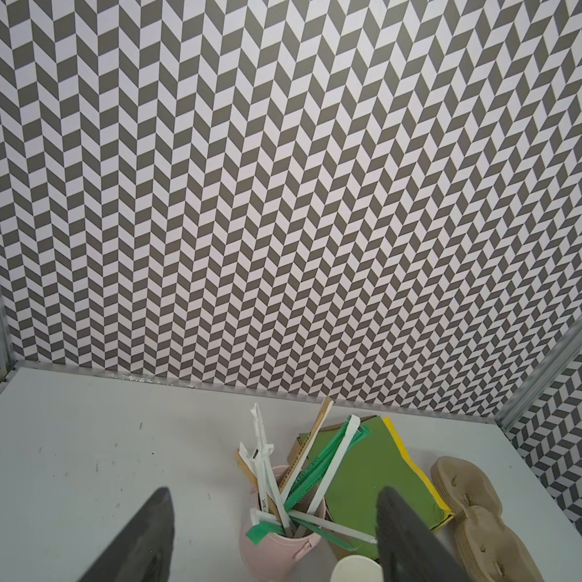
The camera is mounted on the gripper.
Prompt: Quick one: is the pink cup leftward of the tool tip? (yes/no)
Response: No

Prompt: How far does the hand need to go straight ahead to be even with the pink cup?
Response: 17.5 cm

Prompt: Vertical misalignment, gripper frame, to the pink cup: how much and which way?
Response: Down by 36.4 cm

